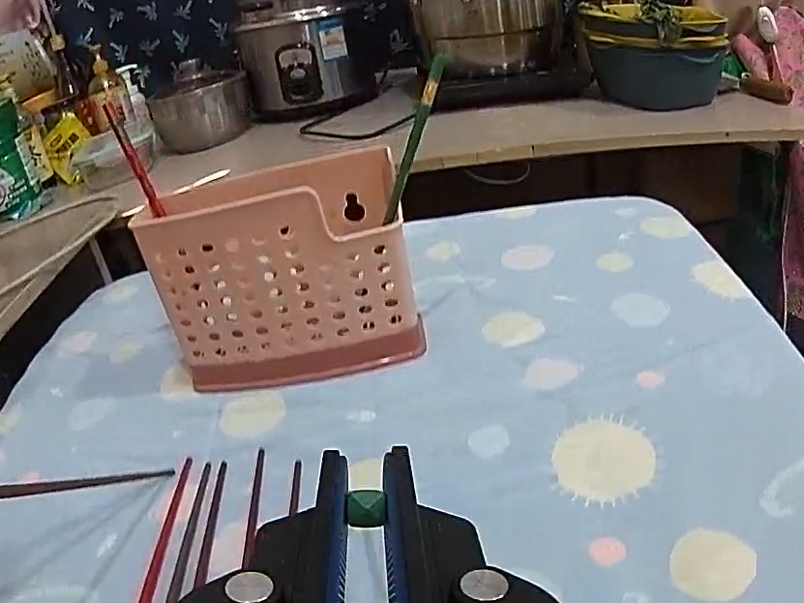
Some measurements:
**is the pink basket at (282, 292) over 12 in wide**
no

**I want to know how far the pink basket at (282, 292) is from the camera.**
About 414 mm.

